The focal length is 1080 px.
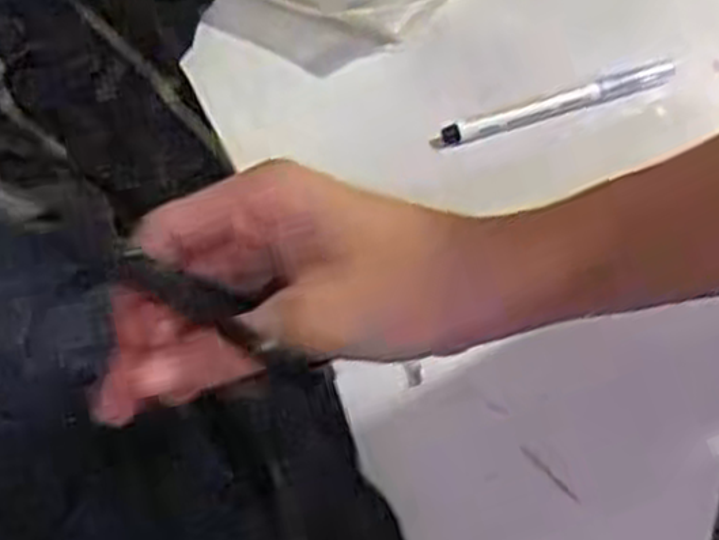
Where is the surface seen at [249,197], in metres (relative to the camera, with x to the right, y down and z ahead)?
(-0.036, -0.024, 0.356)

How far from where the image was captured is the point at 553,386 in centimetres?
47.5

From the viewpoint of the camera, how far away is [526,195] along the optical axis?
596 millimetres

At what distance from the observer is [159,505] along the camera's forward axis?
1.379 ft

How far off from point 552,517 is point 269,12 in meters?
0.335

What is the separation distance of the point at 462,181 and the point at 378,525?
0.704 ft

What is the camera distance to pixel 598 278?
0.382 metres

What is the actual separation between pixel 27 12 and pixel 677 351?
0.388 m

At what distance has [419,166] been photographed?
57.7 centimetres

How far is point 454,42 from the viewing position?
64.0 cm

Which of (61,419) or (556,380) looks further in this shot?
(556,380)

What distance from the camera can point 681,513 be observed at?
0.444 m

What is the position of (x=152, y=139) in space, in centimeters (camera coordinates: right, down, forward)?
(-11.0, -6.9, 57.0)

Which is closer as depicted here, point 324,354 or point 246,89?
point 324,354

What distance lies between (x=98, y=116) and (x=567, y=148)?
0.253 m

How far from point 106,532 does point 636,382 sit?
230 mm

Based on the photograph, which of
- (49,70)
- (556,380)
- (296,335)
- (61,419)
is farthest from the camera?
(49,70)

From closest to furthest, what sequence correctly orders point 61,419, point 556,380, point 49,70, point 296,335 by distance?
1. point 296,335
2. point 61,419
3. point 556,380
4. point 49,70

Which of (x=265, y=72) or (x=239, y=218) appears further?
(x=265, y=72)

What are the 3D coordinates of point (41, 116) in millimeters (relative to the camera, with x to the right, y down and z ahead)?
(-165, -79, 553)

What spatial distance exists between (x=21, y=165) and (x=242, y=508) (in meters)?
0.205

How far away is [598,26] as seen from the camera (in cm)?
66.5

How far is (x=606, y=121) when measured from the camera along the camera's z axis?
0.593m
